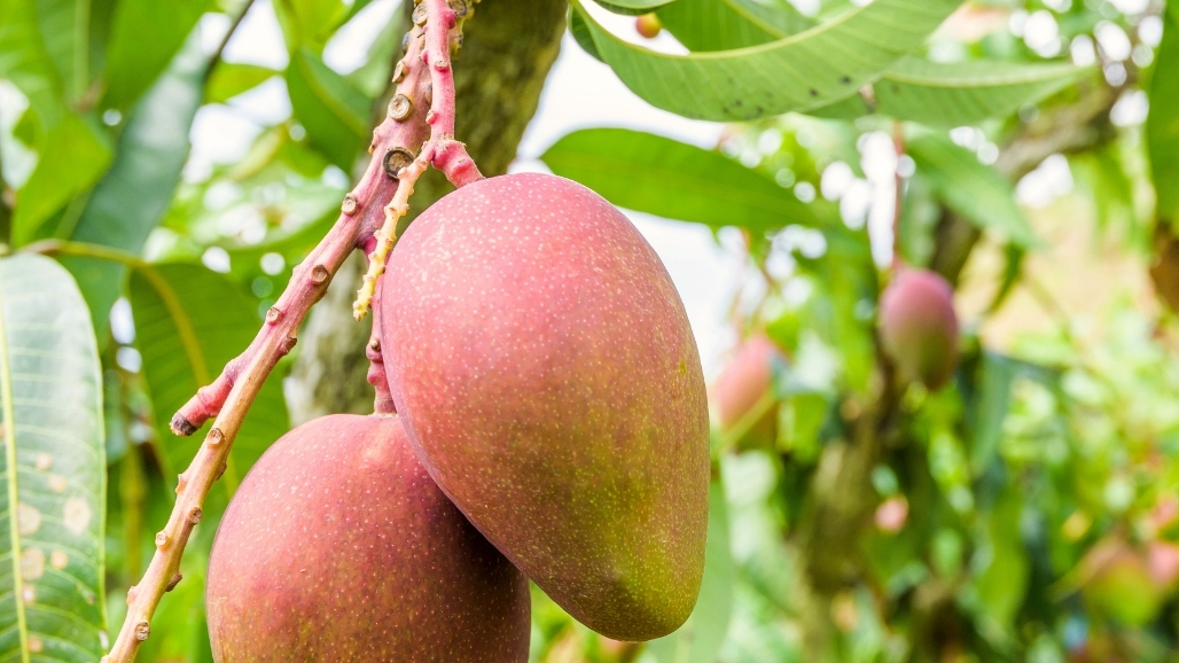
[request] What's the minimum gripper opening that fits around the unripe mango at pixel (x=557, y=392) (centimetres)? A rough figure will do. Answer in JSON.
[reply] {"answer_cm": 7}
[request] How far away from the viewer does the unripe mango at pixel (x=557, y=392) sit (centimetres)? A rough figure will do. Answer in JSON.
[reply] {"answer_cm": 34}
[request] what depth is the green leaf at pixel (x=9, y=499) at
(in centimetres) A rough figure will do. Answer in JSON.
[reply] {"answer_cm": 43}
